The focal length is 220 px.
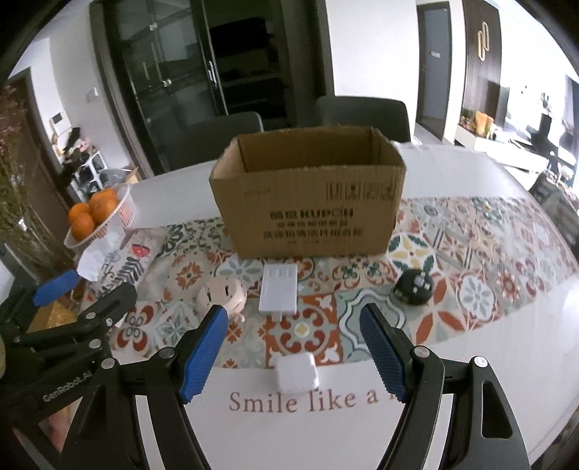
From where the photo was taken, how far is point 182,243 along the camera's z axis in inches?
15.82

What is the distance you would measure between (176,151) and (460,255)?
86.8 cm

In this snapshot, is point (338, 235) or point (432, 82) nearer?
point (338, 235)

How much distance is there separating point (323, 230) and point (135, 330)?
0.341 metres

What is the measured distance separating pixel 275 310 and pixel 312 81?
1.575m

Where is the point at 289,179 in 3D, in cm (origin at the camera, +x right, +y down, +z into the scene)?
(-0.4, -7.5, 23.5)

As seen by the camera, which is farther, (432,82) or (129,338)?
(432,82)

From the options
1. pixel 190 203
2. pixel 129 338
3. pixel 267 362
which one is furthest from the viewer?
pixel 190 203

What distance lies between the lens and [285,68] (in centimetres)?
118.1

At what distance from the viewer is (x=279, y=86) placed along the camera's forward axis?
1.320 m

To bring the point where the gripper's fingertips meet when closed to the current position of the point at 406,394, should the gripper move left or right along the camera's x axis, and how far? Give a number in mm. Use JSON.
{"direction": "right", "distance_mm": 39}

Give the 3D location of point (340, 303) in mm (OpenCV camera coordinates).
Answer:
(64, 73, 287)

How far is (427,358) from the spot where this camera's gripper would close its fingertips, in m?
0.080

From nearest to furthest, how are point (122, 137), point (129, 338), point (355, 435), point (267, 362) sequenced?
point (355, 435), point (267, 362), point (129, 338), point (122, 137)

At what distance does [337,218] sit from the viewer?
10.83 inches

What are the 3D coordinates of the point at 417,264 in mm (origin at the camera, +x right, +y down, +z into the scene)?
(195, 24, 310)

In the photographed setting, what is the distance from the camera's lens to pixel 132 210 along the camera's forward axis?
49.3 cm

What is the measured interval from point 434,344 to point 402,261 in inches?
5.46

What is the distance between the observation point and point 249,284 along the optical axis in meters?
0.325

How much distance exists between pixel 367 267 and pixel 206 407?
0.973 ft

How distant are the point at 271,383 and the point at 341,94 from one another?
149.1 centimetres

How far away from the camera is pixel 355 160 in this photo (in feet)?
1.167

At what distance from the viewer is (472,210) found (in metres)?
0.371

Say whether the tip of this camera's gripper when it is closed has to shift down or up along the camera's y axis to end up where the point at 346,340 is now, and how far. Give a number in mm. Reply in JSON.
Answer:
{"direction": "down", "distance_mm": 76}

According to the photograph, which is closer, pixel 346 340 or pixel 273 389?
pixel 273 389

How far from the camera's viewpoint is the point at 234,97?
53.63 inches

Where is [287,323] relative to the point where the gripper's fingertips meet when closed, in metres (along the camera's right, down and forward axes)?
(-0.008, 0.060, 0.149)
